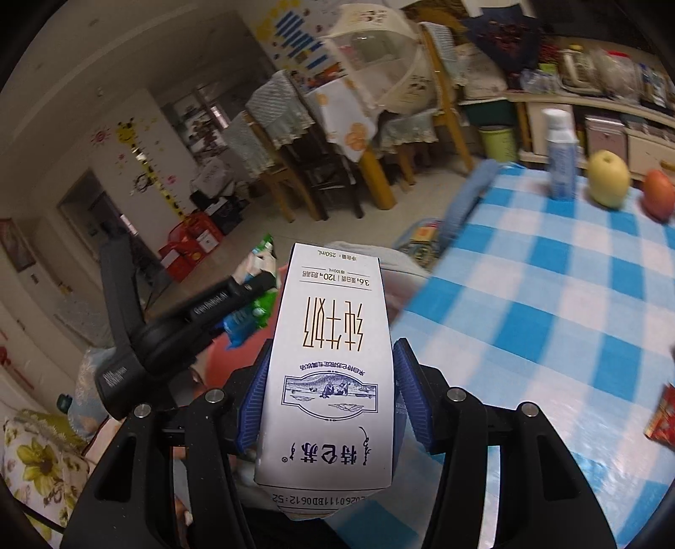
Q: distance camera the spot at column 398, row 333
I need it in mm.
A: 274 mm.
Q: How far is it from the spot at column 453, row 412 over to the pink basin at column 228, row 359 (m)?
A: 0.341 m.
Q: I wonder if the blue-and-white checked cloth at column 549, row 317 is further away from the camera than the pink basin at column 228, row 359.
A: No.
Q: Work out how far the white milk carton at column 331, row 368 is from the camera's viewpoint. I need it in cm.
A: 10.3 cm.
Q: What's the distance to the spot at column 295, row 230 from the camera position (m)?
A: 1.877 m.
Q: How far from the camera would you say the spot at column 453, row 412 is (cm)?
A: 6.7 cm.
